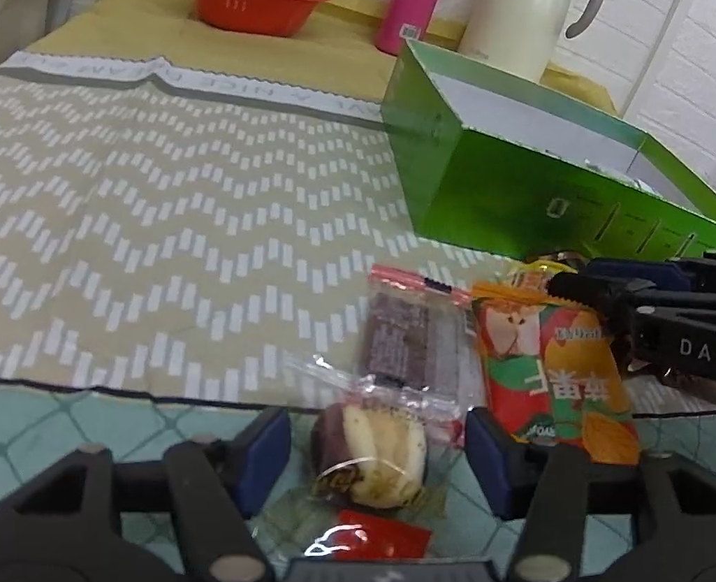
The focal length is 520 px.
How far does the orange-red packet located at (559, 377) lie from the point of view of this shot (inches)? Just the number.
8

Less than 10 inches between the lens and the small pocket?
not in frame

